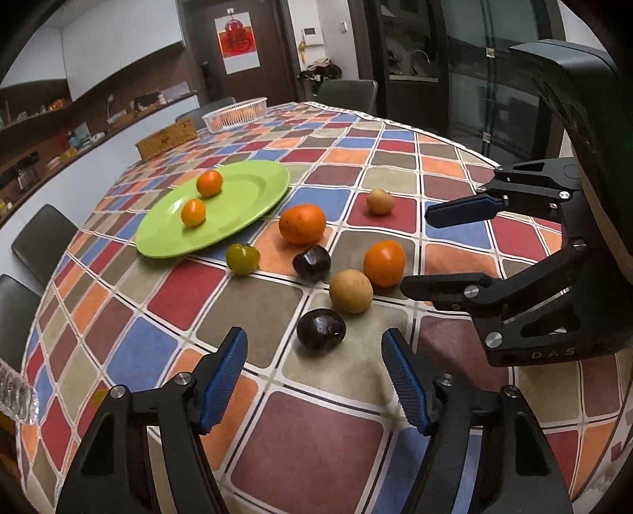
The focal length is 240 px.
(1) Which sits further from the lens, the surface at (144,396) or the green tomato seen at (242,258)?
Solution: green tomato seen at (242,258)
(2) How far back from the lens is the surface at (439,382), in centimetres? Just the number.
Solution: 6.9
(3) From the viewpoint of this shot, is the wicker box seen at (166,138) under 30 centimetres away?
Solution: No
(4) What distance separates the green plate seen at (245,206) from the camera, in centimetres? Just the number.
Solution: 27.8
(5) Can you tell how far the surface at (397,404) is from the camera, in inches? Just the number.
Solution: 4.5
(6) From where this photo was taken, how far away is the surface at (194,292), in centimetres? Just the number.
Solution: 19.7
